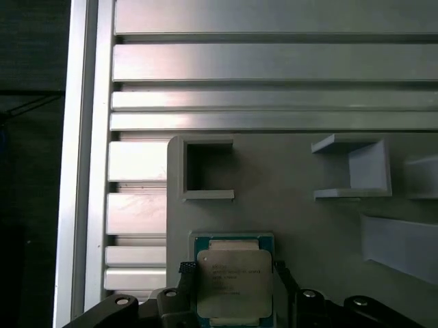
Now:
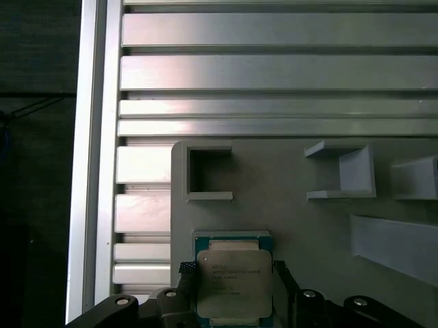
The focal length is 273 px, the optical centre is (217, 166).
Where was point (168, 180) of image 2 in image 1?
[164, 178]
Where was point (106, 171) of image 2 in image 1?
[97, 168]
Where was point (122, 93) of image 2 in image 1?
[115, 84]
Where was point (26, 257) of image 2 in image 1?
[23, 258]
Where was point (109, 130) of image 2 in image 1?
[101, 124]
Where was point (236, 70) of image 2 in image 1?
[237, 60]
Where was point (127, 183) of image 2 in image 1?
[120, 181]
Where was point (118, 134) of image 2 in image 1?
[110, 129]
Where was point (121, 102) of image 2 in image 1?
[114, 94]
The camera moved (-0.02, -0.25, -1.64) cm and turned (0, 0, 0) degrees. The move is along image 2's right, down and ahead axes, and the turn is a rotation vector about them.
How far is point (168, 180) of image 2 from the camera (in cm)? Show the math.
Same point in image 1: (164, 178)
Lens distortion: small
Corrected for the turn = (164, 178) rotated by (0, 0, 0) degrees = (164, 178)
Disparity in x = 164 - 168 = -4 px, too small to triangulate
Depth ~ 22.4 cm
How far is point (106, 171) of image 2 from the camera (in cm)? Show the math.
Same point in image 1: (97, 168)
Lens distortion: small
Corrected for the turn = (97, 168) rotated by (0, 0, 0) degrees = (97, 168)
Disparity in x = 97 - 106 = -9 px, too small to triangulate
Depth ~ 22.6 cm
